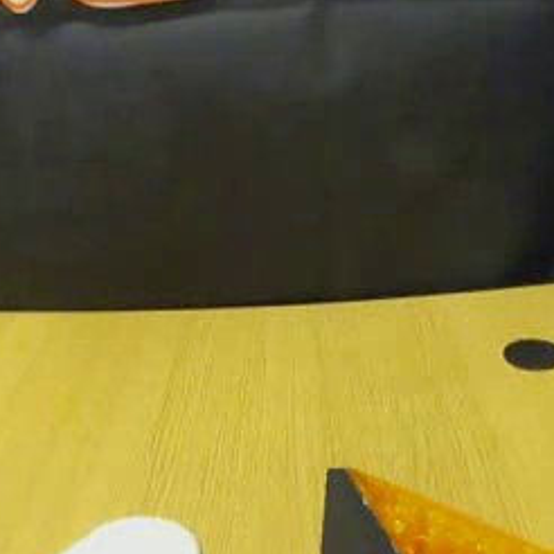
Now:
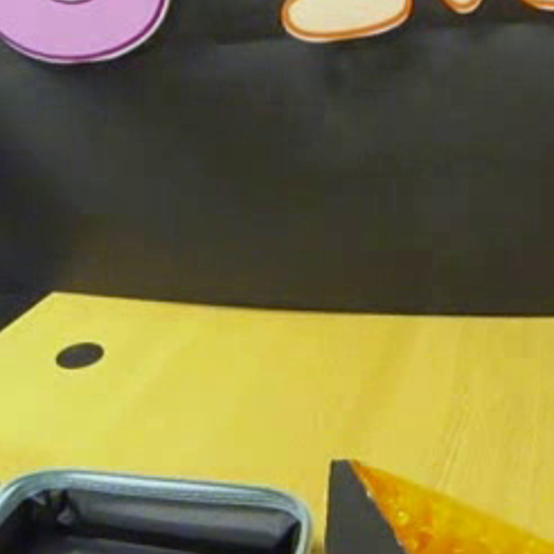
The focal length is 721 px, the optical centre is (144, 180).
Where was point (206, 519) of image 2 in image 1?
out of view
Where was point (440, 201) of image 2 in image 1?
[5, 193]
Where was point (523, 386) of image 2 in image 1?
[83, 367]
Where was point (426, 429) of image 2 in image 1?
out of view
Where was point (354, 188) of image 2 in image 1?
out of view
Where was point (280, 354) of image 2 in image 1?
out of view
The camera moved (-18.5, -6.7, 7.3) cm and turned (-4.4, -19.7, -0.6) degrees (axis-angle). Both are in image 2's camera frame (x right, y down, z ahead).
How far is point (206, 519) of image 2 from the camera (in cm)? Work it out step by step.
In image 1: out of view, so can't triangulate
Estimated depth ≈ 45.2 cm
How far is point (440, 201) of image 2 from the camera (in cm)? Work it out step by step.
In image 1: (5, 193)
Lens distortion: too large to triangulate
Estimated depth ≈ 69.3 cm
